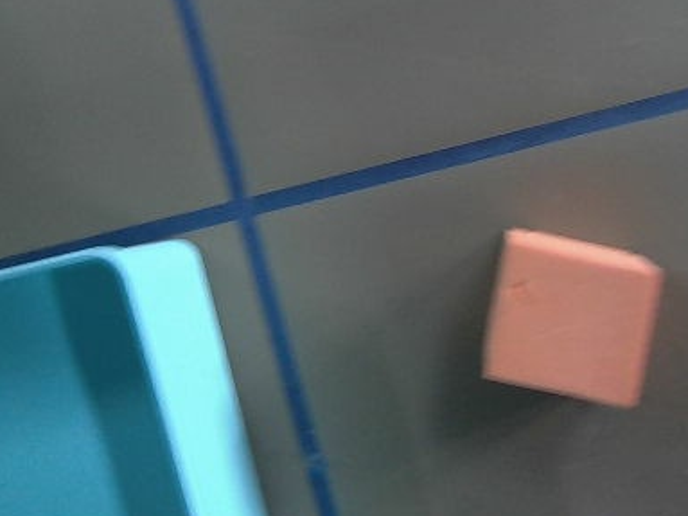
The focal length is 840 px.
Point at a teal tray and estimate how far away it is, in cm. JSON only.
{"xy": [29, 435], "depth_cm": 44.8}
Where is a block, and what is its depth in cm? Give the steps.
Location: (575, 302)
Edges: (493, 301), (652, 334)
Span in pixels = √((652 - 493)² + (334 - 301)²) = 162 px
Physical span ≈ 6.9 cm
Depth = focal length × physical span / span in pixels = 840 × 6.9 / 162 = 35.8 cm
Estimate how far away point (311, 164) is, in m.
0.424
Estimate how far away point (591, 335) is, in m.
0.359
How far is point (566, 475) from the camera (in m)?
0.421
